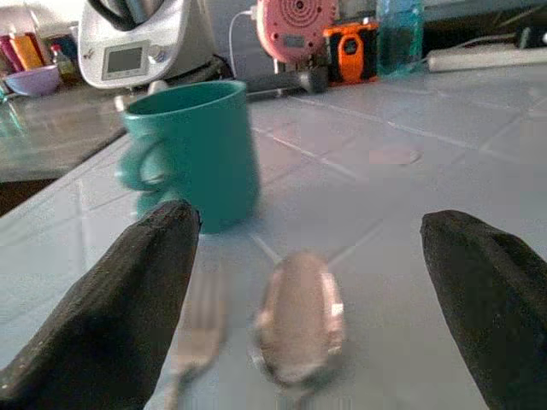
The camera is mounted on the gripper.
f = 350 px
<question>Find the depth of point (1, 67). Use inches.</question>
<answer>39.9 inches.</answer>
<question>Let me know the depth of point (403, 93). Use inches.</question>
<answer>18.8 inches.</answer>
<question>Guess how far the spoon seen at (299, 320) is from the lens. Use inches.</question>
<answer>6.5 inches.</answer>
<question>Point (401, 209) or point (35, 36), which one's closer?</question>
<answer>Point (401, 209).</answer>
<question>Looking at this photo, what's the depth of point (325, 27) in inches?</question>
<answer>22.8 inches.</answer>
<question>I'd like the distance from the camera to point (115, 284). Use inches.</question>
<answer>2.4 inches.</answer>
<question>Looking at this photo, what's the depth of point (507, 164) in inches?</question>
<answer>10.9 inches.</answer>
